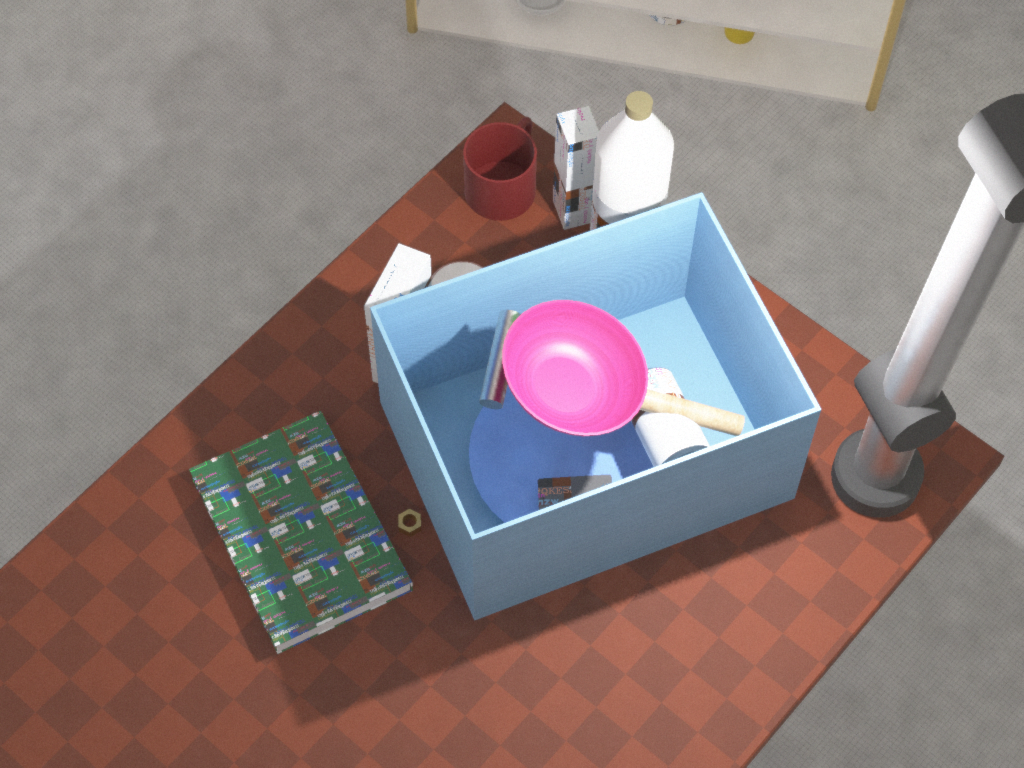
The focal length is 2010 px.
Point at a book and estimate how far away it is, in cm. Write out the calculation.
Pixel: (300, 531)
Endpoints: (233, 562), (366, 497)
Apparent size = √((366 - 233)² + (562 - 497)²) = 148 px
Real size ≈ 16.7 cm
Depth = focal length · real size / apparent size = 2010 · 16.7 / 148 = 226.8 cm
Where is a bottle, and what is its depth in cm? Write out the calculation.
Pixel: (631, 163)
Endpoints: (595, 159), (670, 165)
Apparent size = √((670 - 595)² + (165 - 159)²) = 75 px
Real size ≈ 8.5 cm
Depth = focal length · real size / apparent size = 2010 · 8.5 / 75 = 227.8 cm
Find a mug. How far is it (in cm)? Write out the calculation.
Pixel: (500, 170)
Endpoints: (499, 122), (501, 220)
Apparent size = √((501 - 499)² + (220 - 122)²) = 98 px
Real size ≈ 12.1 cm
Depth = focal length · real size / apparent size = 2010 · 12.1 / 98 = 248.2 cm
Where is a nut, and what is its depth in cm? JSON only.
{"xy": [406, 516], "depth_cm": 231.1}
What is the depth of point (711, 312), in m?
2.378
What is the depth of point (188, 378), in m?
3.326
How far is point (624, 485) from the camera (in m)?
2.104
